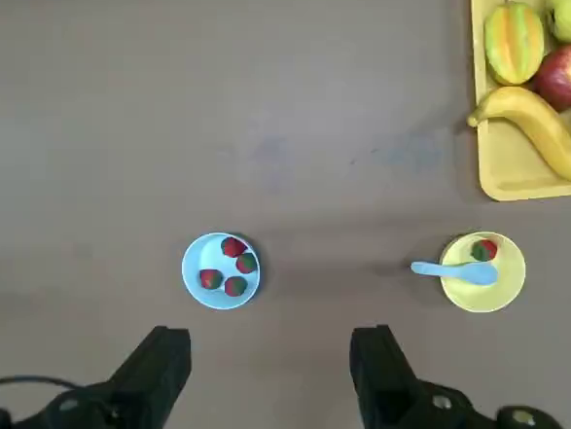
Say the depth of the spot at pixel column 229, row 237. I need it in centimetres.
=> 57.9
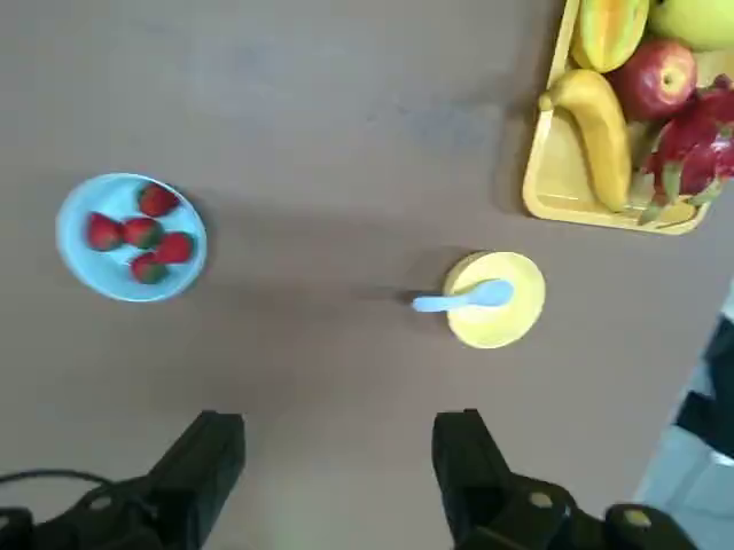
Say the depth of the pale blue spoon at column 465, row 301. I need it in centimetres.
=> 50.7
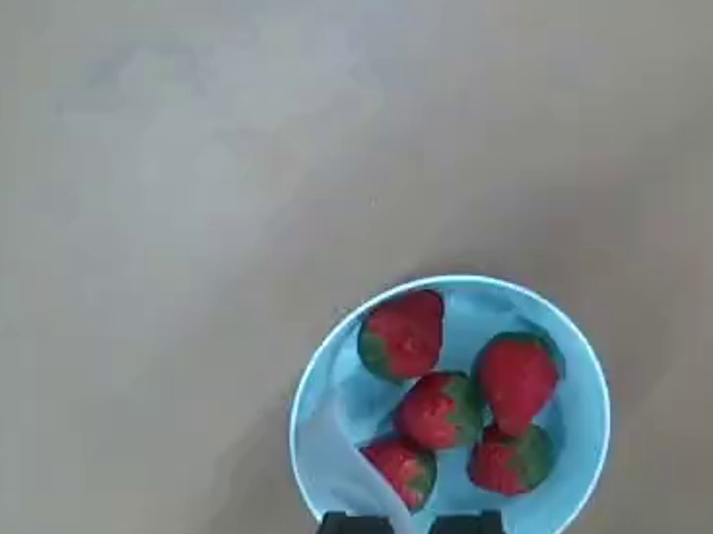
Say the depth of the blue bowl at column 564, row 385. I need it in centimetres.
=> 29.1
